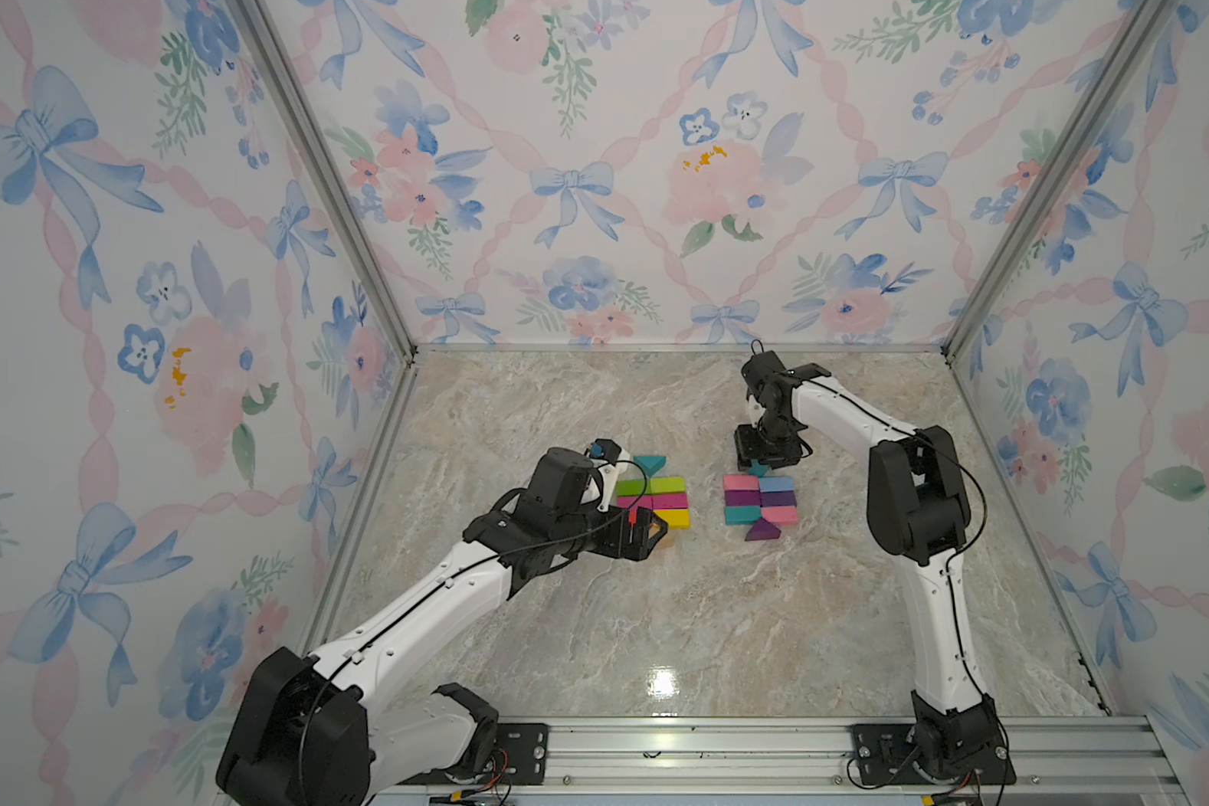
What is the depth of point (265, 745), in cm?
41.3
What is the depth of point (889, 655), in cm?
84.6
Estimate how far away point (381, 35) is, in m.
0.808
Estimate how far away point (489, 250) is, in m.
1.085
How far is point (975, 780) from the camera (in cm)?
73.7
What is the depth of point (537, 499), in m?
0.638
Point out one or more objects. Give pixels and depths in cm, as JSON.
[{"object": "lime green block", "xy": [661, 485], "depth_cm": 101.5}, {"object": "teal rectangular block", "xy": [734, 515], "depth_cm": 98.6}, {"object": "purple block", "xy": [735, 497], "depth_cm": 99.8}]
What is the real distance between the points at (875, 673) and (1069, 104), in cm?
90.4
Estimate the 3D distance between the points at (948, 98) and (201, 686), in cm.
130.9
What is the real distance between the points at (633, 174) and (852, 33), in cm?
37.7
